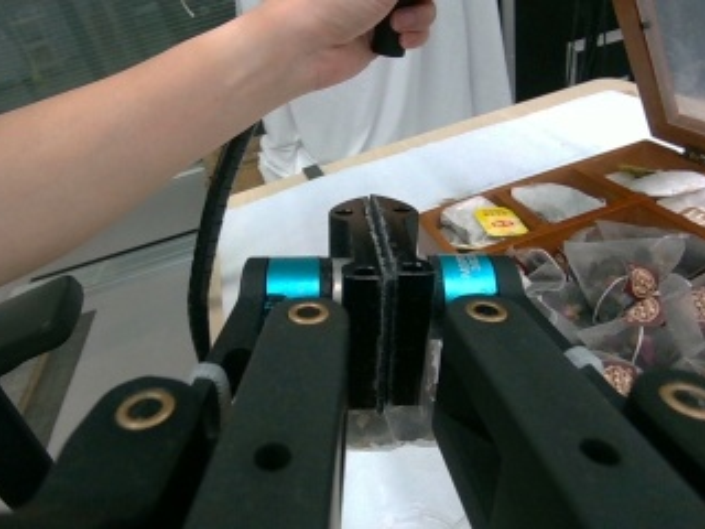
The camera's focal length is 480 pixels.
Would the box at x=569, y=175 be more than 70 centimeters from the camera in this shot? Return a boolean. False
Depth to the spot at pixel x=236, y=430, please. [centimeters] Roughly 5.4 centimeters.
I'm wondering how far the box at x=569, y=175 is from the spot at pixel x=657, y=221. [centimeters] Roughly 7.8 centimeters.
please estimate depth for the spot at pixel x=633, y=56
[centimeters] Roughly 32.8 centimeters.
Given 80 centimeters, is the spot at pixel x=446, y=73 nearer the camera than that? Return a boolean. False
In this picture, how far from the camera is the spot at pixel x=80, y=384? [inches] Roughly 51.5 inches.
